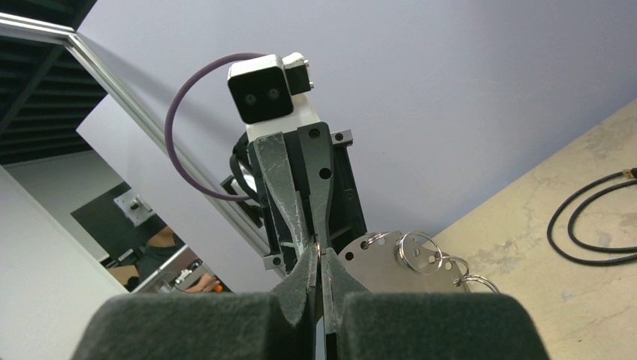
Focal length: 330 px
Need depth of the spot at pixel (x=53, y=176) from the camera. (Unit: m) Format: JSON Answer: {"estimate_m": 3.049}
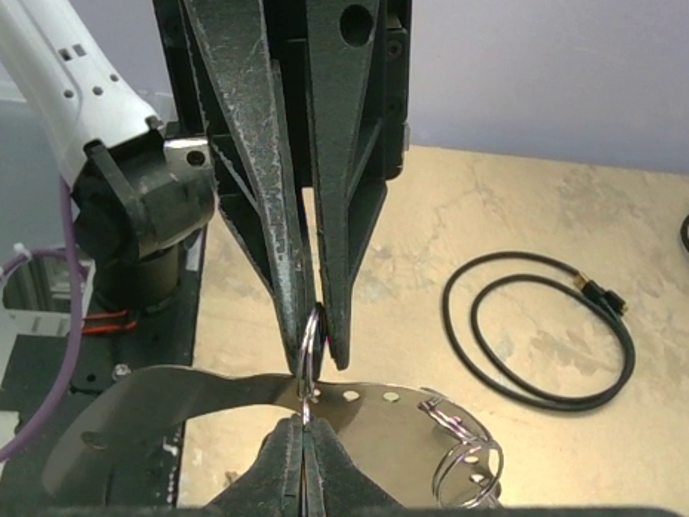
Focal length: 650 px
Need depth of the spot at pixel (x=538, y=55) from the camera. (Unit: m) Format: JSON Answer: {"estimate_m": 0.715}
